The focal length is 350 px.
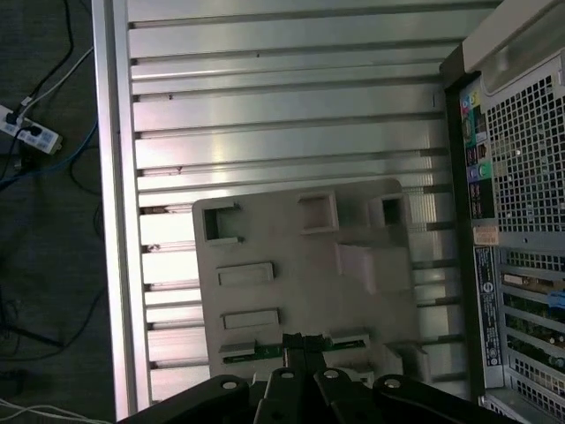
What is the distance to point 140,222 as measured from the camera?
0.362m

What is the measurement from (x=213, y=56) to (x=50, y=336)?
1.195m

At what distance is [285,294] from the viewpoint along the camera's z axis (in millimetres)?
353

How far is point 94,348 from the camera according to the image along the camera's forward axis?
115.9 cm

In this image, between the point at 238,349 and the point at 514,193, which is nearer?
the point at 514,193

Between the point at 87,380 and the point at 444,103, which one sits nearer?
the point at 444,103

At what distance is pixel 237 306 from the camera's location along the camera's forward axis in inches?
13.82

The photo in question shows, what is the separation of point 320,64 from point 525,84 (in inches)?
7.48

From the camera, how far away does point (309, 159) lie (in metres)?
0.369

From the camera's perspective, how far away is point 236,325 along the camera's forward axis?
0.343 meters

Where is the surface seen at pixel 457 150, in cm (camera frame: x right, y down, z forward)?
(17.9, -6.7, 35.2)

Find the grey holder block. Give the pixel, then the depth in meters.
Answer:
(291, 256), 0.355 meters

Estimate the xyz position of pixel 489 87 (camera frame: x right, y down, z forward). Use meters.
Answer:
(0.185, -0.116, 0.308)

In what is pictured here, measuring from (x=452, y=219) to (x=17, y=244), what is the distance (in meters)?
1.338

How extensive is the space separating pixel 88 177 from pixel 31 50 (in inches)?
19.47

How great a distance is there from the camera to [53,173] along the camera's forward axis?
1.180m

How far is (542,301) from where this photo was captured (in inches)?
11.24
